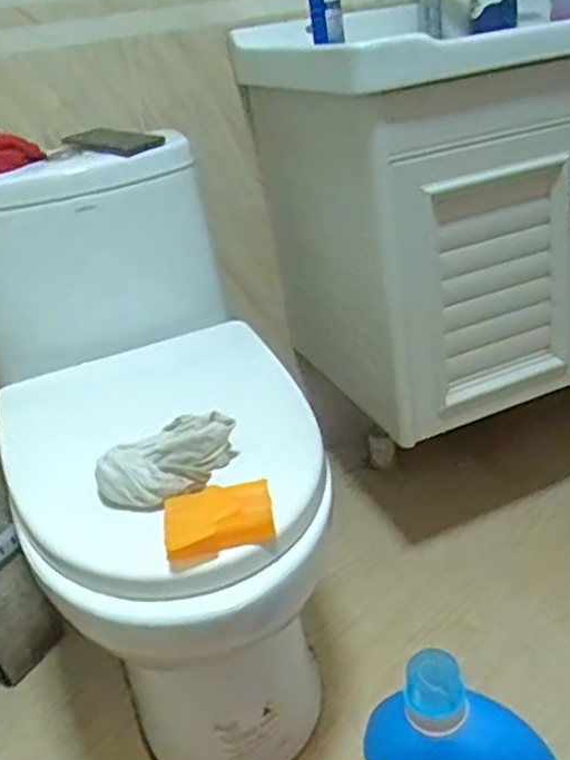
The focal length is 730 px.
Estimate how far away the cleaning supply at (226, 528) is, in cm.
69.2
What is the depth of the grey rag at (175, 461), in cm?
76.2
